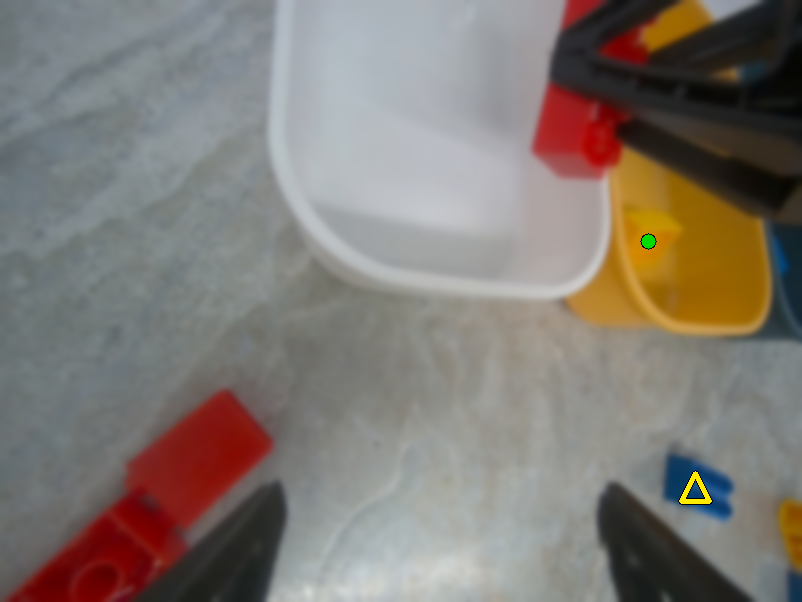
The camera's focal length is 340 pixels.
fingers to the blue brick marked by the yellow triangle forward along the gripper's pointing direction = 10 cm
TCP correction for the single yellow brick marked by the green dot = Right 16 cm, then up 2 cm
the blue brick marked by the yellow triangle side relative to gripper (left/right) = Right
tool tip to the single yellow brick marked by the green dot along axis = 18 cm
